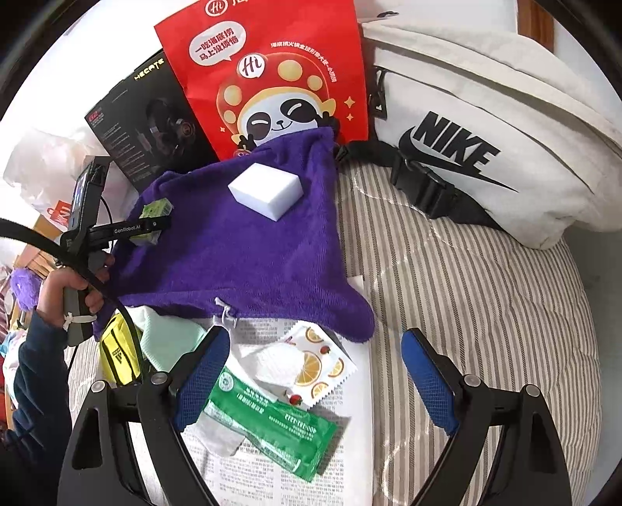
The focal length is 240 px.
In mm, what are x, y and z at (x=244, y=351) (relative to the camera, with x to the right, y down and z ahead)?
(-55, 66, 170)

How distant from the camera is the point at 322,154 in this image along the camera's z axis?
26.5 centimetres

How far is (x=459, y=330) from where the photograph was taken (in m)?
0.170

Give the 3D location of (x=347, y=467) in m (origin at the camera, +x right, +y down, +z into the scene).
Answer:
(0.023, 0.150, 0.130)

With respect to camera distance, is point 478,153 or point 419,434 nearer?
point 419,434

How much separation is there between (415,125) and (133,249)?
0.425 meters

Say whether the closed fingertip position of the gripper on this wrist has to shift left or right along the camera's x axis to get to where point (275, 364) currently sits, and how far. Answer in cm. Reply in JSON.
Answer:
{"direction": "left", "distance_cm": 3.0}

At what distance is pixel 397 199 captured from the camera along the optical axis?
25.5 centimetres

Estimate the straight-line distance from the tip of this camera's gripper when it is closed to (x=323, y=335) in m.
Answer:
0.060

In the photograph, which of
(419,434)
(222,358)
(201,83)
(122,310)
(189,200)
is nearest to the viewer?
(222,358)

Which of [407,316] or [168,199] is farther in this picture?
[168,199]

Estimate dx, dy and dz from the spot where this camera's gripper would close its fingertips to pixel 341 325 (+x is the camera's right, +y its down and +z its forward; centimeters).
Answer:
(1.8, 0.7, 4.2)

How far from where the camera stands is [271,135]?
0.280m

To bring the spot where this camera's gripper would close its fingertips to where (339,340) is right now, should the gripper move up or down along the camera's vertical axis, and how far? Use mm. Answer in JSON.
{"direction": "down", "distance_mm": 24}

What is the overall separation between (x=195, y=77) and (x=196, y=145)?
0.115 metres

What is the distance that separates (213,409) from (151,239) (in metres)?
0.250

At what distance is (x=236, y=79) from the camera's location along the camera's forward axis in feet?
0.700

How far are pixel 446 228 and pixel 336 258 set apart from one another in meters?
0.127

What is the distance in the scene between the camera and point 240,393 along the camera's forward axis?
173mm

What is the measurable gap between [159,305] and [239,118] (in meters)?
0.247

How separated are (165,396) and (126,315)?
186mm

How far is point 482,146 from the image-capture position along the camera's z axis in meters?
0.157

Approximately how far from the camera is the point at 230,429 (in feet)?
0.527

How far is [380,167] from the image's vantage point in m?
0.287

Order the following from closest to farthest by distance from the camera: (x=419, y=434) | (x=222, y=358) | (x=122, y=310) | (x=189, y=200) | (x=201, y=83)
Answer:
1. (x=222, y=358)
2. (x=419, y=434)
3. (x=122, y=310)
4. (x=201, y=83)
5. (x=189, y=200)

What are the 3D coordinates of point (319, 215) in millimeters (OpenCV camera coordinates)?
(3, -45, 216)
